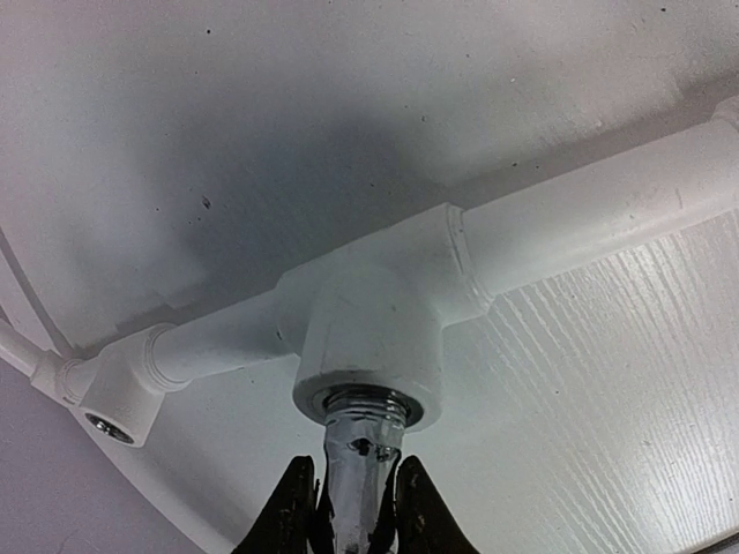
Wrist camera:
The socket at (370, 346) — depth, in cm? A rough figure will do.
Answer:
9 centimetres
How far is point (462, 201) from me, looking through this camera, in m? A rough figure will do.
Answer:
0.12 metres
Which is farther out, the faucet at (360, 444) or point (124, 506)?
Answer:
point (124, 506)
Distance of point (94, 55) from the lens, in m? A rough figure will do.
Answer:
0.15 metres
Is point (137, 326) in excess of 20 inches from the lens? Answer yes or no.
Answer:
no
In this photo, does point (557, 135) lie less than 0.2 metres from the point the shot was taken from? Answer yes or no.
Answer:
yes
